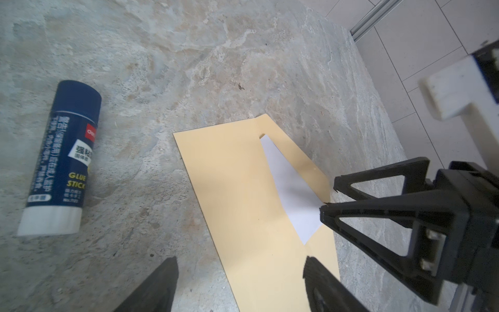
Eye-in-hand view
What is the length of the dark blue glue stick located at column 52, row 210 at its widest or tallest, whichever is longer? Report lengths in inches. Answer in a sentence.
End to end, the dark blue glue stick located at column 52, row 210 spans about 3.8 in.
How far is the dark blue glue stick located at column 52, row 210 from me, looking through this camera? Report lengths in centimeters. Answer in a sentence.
The range from the camera to the dark blue glue stick located at column 52, row 210 is 10.0 cm.
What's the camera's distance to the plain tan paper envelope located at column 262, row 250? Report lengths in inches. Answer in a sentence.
Along the camera's viewing axis, the plain tan paper envelope located at column 262, row 250 is 7.2 in out.
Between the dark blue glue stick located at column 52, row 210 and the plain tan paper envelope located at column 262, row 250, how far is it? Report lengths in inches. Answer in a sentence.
The 3D distance between the plain tan paper envelope located at column 262, row 250 and the dark blue glue stick located at column 52, row 210 comes to 6.5 in.
